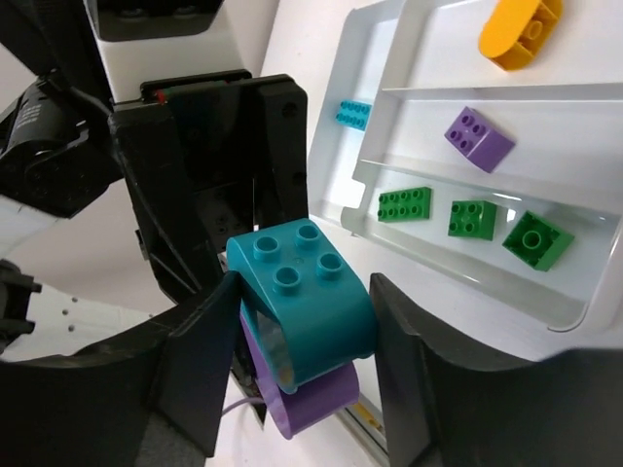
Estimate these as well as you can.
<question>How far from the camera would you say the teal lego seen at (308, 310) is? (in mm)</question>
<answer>118 millimetres.</answer>
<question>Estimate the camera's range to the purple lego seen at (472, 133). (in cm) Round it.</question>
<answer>33 centimetres.</answer>
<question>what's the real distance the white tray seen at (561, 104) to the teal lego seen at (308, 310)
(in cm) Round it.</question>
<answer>29 centimetres.</answer>
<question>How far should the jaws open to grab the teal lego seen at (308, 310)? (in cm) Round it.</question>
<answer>4 centimetres.</answer>
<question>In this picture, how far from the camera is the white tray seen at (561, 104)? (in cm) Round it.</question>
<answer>29 centimetres.</answer>
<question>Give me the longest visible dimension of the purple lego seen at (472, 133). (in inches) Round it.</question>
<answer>2 inches.</answer>
